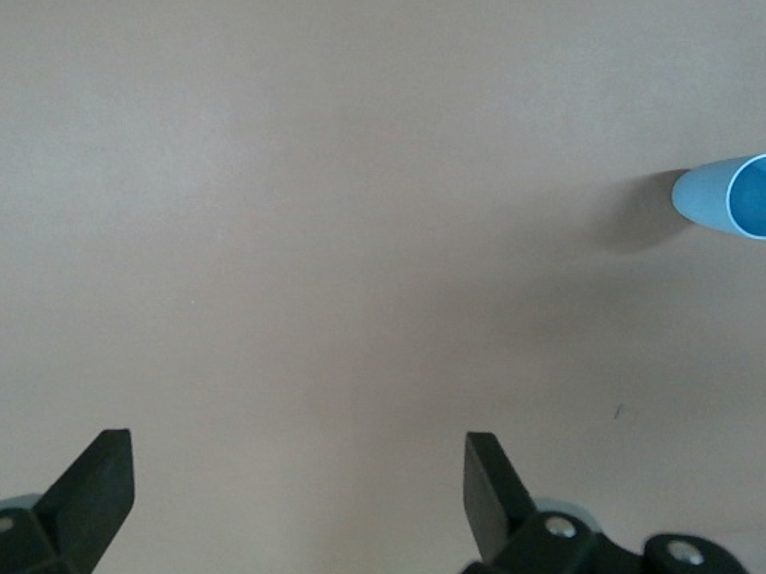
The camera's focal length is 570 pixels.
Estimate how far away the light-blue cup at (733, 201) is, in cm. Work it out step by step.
Real size ≈ 7.0 cm
Edge pixels: (733, 159), (733, 233)
Size in the image = 233 - 159 = 74 px
Distance from the camera = focal length × real size / size in the image = 570 × 7.0 / 74 = 53.9 cm
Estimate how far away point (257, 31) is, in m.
0.581
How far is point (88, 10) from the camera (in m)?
0.576
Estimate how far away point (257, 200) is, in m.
0.603
